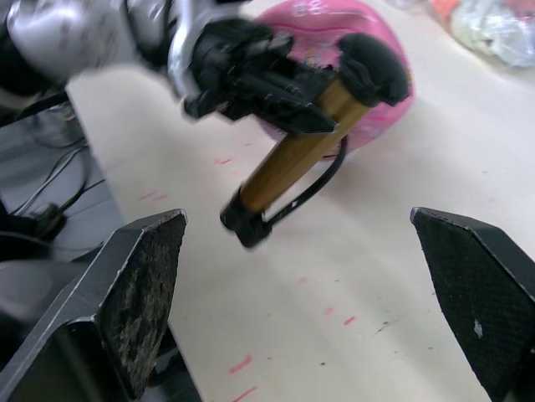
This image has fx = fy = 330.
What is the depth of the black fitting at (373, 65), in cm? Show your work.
True size ~ 3.5 cm
Edge pixels: (373, 37), (375, 106)
Apparent size = sqrt((375 - 373)**2 + (106 - 37)**2) = 69 px
Distance = focal length * true size / apparent size = 330 * 3.5 / 69 = 16.7 cm
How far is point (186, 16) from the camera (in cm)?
20.1
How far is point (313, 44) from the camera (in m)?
0.341
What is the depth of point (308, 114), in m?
0.179
